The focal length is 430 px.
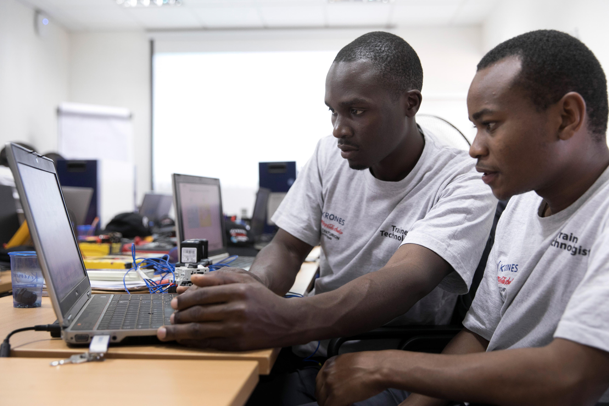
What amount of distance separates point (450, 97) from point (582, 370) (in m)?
4.91

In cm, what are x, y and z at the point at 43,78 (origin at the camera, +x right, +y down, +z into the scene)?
(-303, -145, 498)

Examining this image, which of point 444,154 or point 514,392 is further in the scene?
point 444,154

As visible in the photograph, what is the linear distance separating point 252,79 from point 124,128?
1.69m

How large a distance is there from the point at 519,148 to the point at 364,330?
0.44 meters

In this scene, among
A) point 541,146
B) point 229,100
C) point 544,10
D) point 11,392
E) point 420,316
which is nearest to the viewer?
point 11,392

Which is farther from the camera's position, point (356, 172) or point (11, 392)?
point (356, 172)

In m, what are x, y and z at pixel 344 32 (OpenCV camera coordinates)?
(0.48, -2.05, 5.17)

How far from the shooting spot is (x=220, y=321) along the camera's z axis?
0.72m

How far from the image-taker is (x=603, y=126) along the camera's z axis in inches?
30.7

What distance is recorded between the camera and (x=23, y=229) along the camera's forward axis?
1784mm

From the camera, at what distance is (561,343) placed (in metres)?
0.62

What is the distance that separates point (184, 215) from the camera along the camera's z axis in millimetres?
1638

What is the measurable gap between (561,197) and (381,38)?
27.4 inches

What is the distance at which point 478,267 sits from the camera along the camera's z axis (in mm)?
1127

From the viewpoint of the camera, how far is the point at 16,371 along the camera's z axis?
2.09ft

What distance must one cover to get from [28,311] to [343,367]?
0.76m

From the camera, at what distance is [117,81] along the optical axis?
5.45 meters

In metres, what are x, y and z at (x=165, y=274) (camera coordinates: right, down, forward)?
(-0.44, 0.22, 1.34)

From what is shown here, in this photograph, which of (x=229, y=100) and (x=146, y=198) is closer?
(x=146, y=198)

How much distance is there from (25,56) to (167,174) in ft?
6.39

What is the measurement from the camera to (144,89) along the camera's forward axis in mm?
5402

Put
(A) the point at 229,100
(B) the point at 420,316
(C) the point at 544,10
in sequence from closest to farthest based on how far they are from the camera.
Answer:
(B) the point at 420,316 → (C) the point at 544,10 → (A) the point at 229,100
